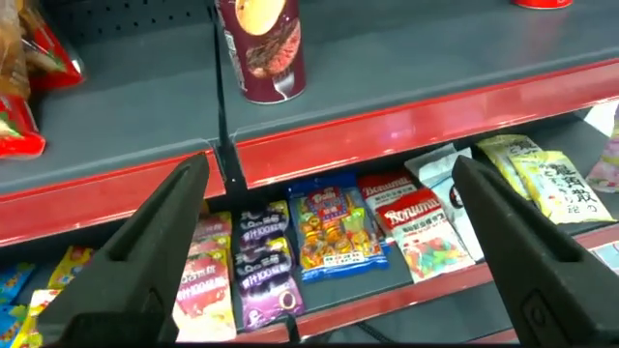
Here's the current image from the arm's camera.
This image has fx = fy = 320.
**Taking depth into account, what's the distance between the surface at (394, 69) and the surface at (33, 247)? Roughly is fine.**
0.86 meters

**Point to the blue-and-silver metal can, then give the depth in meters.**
No blue-and-silver metal can in view

**Please tell me the depth of the dark red can at (260, 43) as seen from the camera. Roughly is fine.**
0.25 meters

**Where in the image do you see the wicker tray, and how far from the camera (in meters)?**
Not visible

